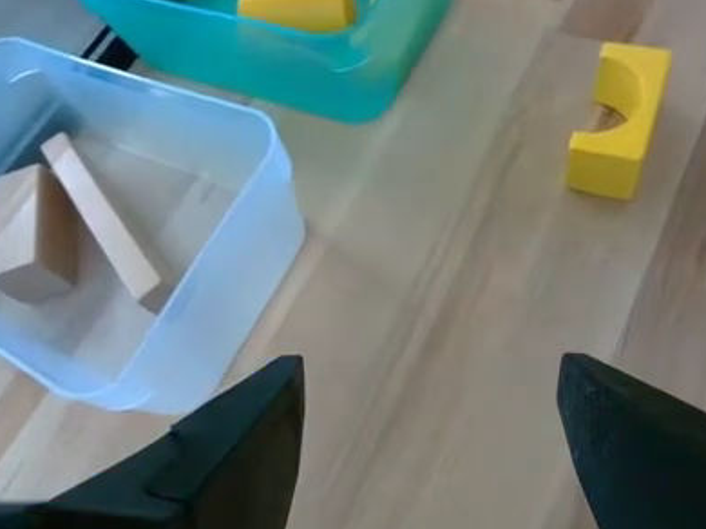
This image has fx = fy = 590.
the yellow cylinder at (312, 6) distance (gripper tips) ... 26.9cm
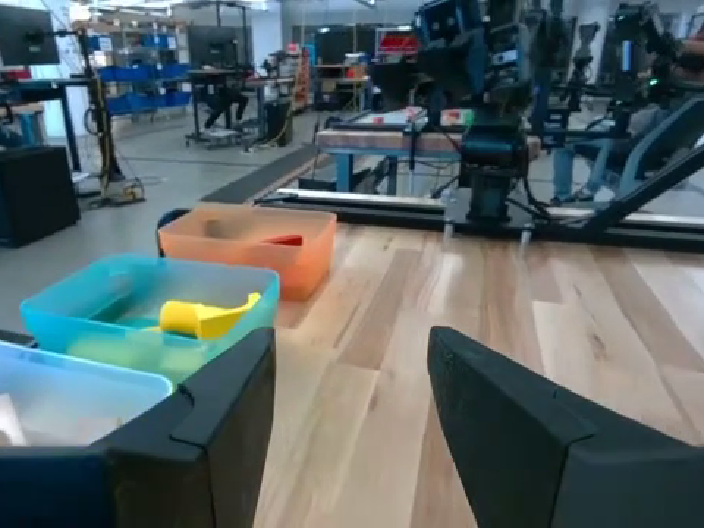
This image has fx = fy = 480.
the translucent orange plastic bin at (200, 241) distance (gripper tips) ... 42.9cm
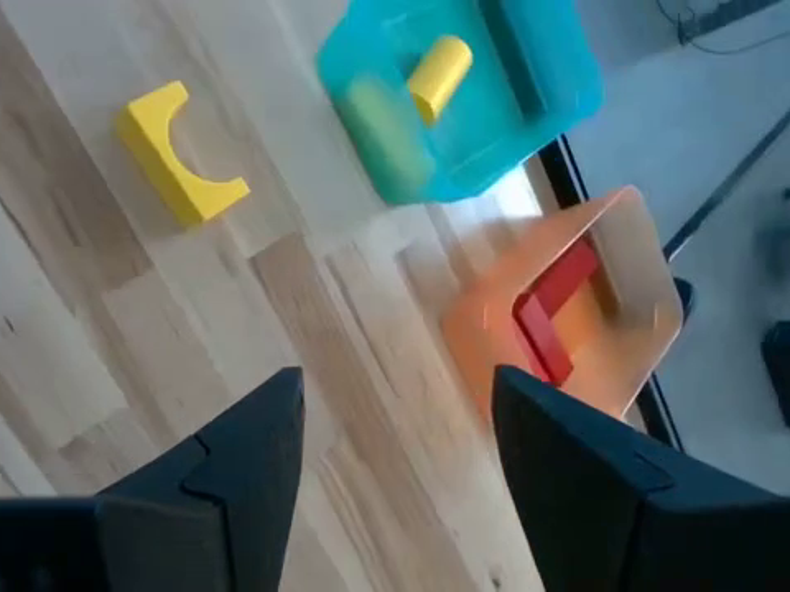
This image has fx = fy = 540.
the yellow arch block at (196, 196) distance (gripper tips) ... 17.4cm
